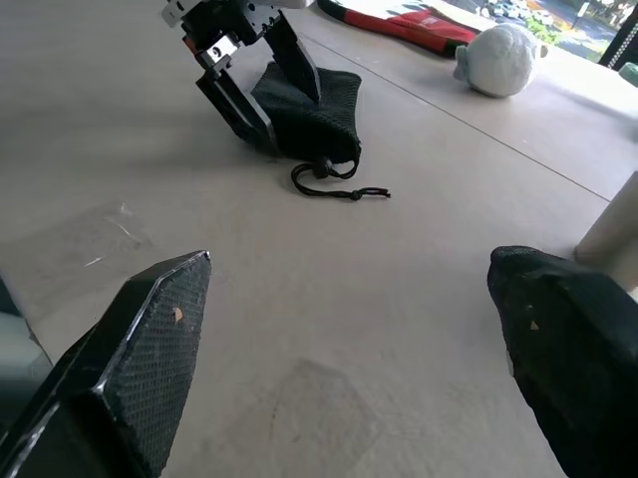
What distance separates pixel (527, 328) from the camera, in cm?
The depth is 7.9 cm.
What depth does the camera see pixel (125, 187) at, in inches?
Estimated at 10.7 in.
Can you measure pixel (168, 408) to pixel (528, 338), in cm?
It's about 7.1 cm.
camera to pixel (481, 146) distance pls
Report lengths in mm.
389 mm from the camera.
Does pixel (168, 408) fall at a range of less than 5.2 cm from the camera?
No.
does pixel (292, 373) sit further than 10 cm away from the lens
Yes.
